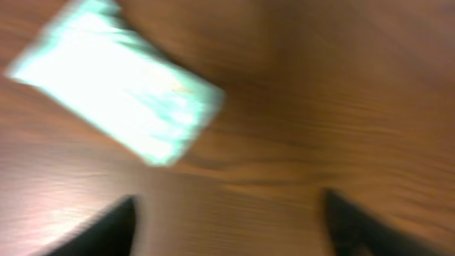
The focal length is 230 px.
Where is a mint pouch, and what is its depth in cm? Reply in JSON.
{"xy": [90, 63], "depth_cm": 19.6}
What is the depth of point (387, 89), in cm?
27.4
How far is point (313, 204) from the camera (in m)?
0.257
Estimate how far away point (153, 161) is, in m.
0.213
